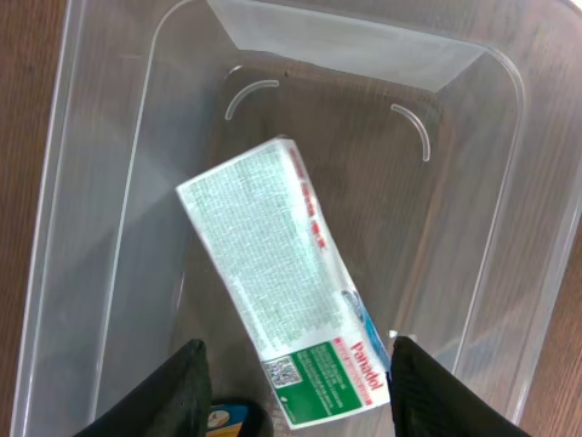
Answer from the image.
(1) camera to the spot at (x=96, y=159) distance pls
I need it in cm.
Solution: Approximately 20.9 centimeters.
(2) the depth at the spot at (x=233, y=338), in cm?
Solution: Approximately 21.1 centimeters.
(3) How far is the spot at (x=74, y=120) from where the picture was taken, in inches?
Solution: Approximately 8.2 inches.
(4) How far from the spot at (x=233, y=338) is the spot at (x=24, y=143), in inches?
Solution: Approximately 6.0 inches.
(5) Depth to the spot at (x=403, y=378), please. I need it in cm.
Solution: Approximately 8.2 centimeters.
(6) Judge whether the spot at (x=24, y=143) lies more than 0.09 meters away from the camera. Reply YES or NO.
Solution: YES.
